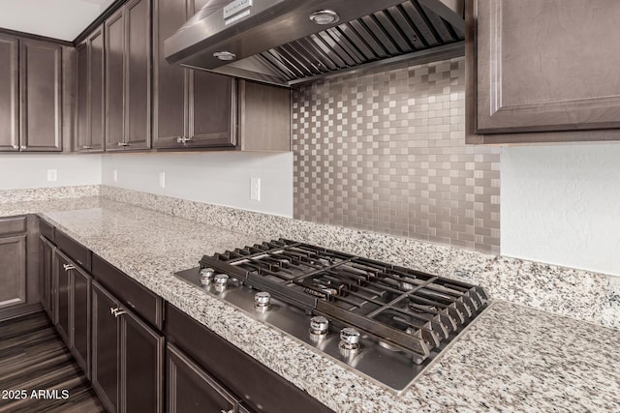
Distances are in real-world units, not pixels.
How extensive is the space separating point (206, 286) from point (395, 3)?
0.92m

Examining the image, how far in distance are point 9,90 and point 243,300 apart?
317 centimetres

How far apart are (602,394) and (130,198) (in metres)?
3.22

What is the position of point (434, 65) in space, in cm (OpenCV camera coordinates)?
(39, -44, 121)

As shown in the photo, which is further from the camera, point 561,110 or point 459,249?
point 459,249

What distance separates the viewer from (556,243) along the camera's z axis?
3.38ft

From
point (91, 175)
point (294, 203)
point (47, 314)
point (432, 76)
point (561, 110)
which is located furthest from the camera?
point (91, 175)

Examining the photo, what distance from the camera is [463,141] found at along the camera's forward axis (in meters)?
1.17

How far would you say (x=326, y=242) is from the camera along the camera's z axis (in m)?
1.58

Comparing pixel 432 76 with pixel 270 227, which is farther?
pixel 270 227

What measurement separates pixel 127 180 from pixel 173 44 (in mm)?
2323

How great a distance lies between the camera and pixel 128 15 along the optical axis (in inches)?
92.0

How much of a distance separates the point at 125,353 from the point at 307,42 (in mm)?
1381

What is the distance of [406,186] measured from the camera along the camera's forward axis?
1318 mm

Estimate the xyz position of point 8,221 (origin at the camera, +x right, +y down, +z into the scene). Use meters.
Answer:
(-2.24, 0.11, 2.87)

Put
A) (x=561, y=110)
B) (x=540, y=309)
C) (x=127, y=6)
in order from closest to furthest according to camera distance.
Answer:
(x=561, y=110) → (x=540, y=309) → (x=127, y=6)

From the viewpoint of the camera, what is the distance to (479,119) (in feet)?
2.57

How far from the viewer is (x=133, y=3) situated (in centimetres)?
226

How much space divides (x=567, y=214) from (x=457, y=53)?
1.78 feet

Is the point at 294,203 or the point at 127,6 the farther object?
the point at 127,6

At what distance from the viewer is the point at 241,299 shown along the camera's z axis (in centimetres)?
108

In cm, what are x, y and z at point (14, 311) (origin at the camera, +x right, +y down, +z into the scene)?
(-230, 82, 300)

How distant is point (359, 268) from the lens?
49.4 inches
